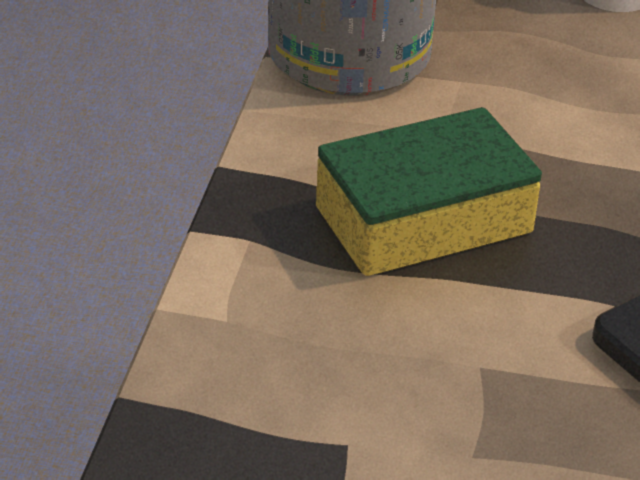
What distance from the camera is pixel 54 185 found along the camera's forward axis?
194.4cm

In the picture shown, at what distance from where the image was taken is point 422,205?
0.677 metres

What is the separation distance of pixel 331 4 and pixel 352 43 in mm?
24

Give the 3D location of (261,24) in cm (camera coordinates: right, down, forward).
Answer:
(-8.6, -31.8, 225.3)

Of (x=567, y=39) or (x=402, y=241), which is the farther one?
(x=567, y=39)

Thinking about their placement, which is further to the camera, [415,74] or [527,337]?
[415,74]

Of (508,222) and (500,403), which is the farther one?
(508,222)

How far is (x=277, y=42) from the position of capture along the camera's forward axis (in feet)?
2.634

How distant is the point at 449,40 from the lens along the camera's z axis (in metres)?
0.848

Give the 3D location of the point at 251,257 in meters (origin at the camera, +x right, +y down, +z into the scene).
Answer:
(-0.031, 0.008, 0.701)

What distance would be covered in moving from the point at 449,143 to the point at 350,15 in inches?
3.85

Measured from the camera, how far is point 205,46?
86.75 inches

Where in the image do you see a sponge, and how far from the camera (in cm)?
(426,190), 68.3 cm

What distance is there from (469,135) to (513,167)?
1.20 inches

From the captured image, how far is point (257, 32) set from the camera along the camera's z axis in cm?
223.6

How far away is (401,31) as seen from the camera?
2.560 ft

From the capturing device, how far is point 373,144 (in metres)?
0.709

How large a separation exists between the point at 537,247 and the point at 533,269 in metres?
0.016
